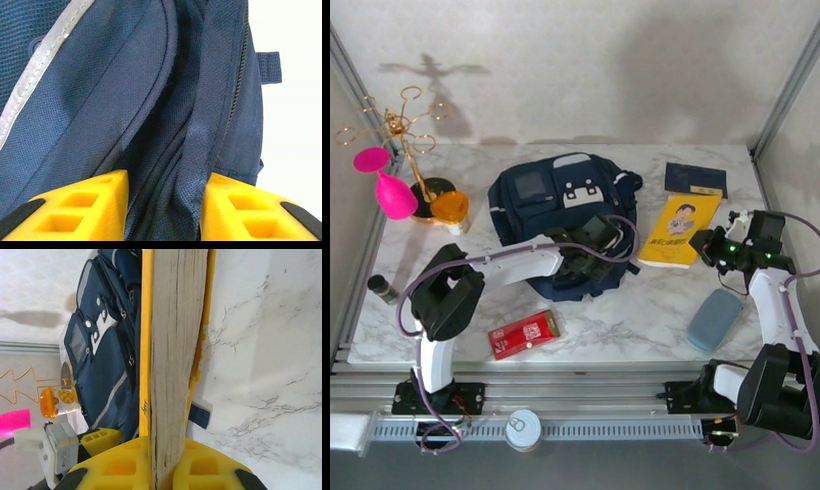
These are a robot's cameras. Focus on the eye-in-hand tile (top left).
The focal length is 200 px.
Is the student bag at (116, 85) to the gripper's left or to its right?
Left.
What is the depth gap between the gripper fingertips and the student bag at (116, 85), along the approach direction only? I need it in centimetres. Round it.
2cm.
